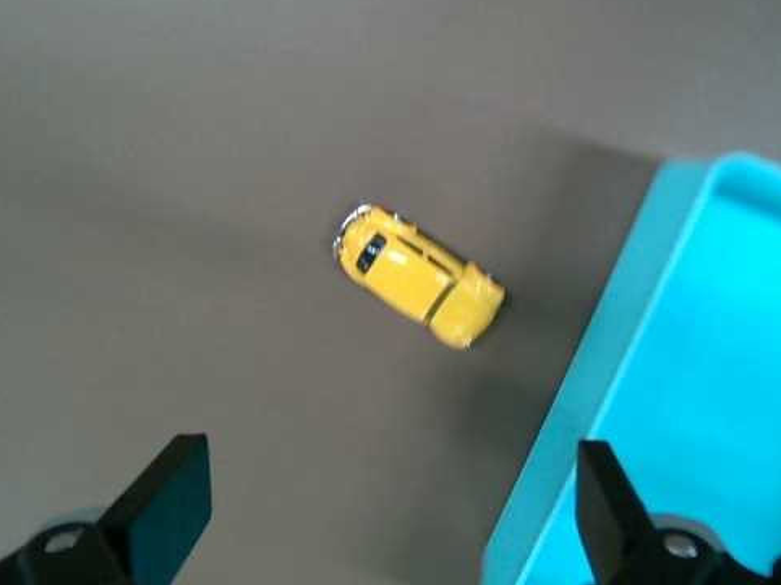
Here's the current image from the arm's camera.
Q1. Hey, how wide's the yellow beetle car? A rough figure will do. Write numbers in words.
A1. forty-six millimetres

Q2. Estimate how far from the lens the turquoise bin is. A rough figure will do. Write numbers in words.
A2. four hundred five millimetres

Q3. Give me the range from the camera to the yellow beetle car. A rough figure will do. Write numbers in words.
A3. three hundred sixty-seven millimetres

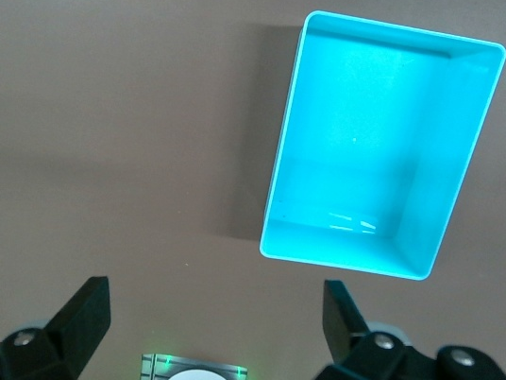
Q4. Hey, how wide's the turquoise bin? A rough figure will do. Write numbers in words.
A4. two hundred forty-nine millimetres

Q5. Estimate how far from the lens the turquoise bin is. A rough figure will do. Write numbers in words.
A5. five hundred forty millimetres

